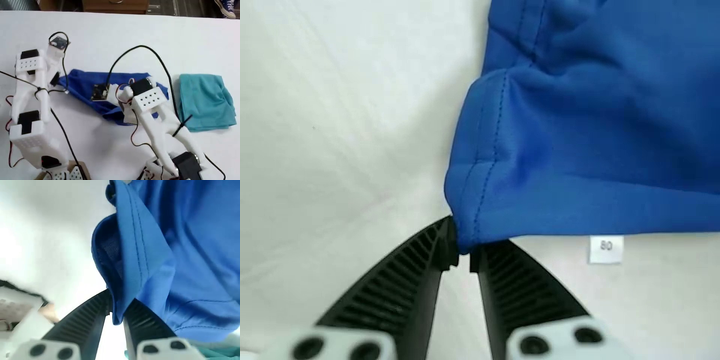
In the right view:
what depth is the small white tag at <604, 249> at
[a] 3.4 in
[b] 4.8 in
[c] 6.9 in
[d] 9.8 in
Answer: c
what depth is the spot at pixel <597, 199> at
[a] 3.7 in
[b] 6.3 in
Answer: b
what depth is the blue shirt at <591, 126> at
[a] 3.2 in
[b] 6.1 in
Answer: b
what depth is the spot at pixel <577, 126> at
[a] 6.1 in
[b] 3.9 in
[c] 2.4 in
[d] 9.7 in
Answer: a
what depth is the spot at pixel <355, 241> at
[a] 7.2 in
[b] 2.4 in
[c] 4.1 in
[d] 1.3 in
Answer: a
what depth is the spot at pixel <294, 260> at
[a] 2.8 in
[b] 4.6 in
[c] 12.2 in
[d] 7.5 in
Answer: d
